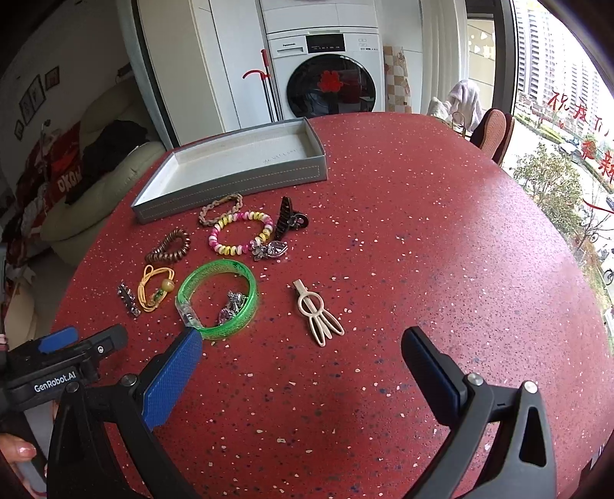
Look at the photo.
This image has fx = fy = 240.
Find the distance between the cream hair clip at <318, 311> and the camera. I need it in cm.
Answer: 17.1
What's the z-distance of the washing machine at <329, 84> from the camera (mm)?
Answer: 1006
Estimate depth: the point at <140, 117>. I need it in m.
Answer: 1.014
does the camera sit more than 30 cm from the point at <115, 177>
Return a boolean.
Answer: true
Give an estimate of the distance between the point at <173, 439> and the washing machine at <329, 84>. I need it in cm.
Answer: 143.0
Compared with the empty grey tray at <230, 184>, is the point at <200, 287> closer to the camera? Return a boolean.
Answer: true
